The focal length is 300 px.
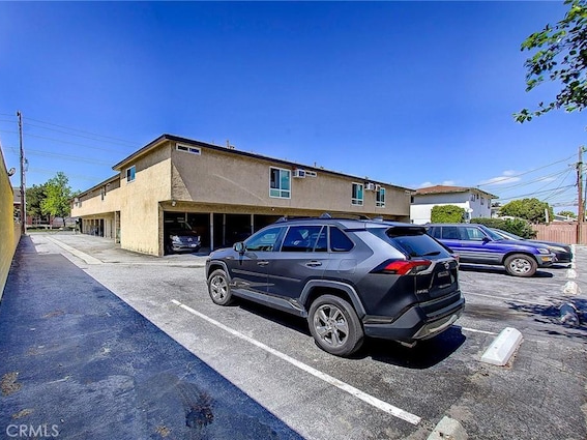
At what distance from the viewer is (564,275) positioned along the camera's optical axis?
9861 millimetres

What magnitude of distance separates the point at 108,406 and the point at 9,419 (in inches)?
30.2

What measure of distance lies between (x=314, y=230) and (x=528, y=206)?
2170 inches

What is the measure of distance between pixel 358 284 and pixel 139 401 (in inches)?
103

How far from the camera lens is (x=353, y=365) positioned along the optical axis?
3.64 meters

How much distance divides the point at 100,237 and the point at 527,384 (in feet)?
117

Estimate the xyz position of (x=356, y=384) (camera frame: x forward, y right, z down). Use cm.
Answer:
(320, 69, 179)

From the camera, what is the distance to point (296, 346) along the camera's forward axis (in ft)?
13.8

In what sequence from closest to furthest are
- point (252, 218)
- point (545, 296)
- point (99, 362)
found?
point (99, 362)
point (545, 296)
point (252, 218)

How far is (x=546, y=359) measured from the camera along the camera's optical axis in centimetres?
381

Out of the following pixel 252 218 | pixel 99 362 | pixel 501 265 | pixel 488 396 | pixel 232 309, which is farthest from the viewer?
pixel 252 218

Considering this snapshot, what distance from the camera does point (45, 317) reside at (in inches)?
218

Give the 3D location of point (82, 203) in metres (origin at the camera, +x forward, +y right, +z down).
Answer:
(35.77, -25.18, -2.00)

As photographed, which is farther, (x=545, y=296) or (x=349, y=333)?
(x=545, y=296)

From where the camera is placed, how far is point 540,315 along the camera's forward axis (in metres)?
5.66

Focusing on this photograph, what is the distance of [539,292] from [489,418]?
673 cm

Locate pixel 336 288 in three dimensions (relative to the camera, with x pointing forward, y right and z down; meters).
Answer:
(3.87, 0.58, 0.90)

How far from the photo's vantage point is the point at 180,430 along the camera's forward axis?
2.52m

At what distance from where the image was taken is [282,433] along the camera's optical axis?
2.47 meters

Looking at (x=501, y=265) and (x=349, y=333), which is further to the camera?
(x=501, y=265)

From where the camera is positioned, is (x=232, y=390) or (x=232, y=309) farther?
(x=232, y=309)

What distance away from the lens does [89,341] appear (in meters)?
4.43

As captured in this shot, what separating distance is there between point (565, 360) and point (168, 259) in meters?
13.9
